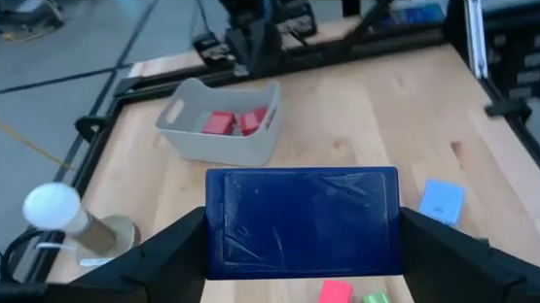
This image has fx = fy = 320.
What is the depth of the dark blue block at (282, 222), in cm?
9.9
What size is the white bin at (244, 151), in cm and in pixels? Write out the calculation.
Actual size ≈ 21.2 cm
Edges: (158, 120), (281, 124)
Apparent size = √((281 - 158)² + (124 - 120)²) = 123 px
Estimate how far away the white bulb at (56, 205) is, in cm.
38.7
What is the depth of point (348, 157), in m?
0.506
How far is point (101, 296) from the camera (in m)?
0.049
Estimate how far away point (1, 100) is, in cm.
274.3
